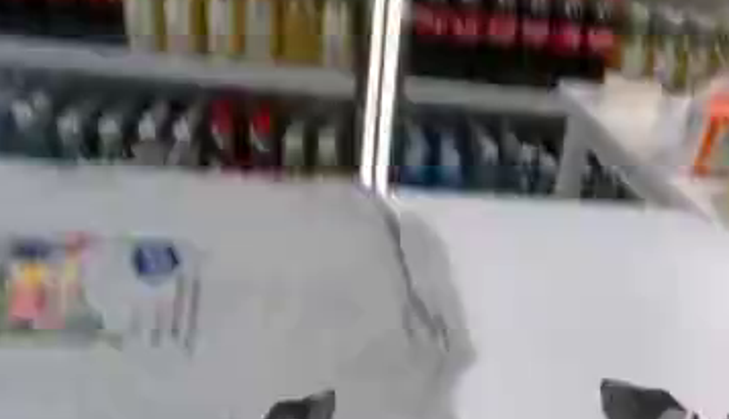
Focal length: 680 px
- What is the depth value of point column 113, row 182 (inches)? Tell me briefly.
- Looking through the camera, point column 113, row 182 is about 18.9 in away.
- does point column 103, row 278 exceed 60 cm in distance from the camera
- No.
